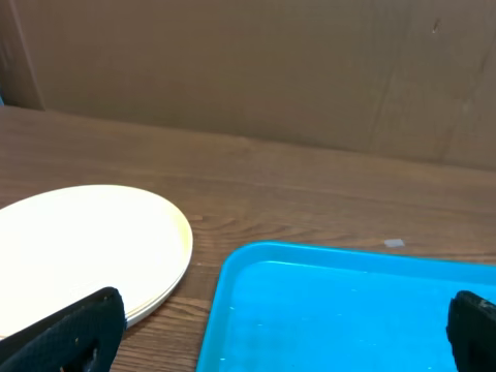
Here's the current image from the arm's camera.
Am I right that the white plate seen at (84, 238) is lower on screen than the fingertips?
no
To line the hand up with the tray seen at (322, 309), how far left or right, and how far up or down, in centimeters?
3.3 right, 16.0 down
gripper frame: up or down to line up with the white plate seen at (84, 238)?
down
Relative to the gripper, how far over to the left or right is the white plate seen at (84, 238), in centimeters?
20.5 left
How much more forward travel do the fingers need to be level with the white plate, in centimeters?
20.8
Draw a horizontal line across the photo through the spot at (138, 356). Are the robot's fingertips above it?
yes
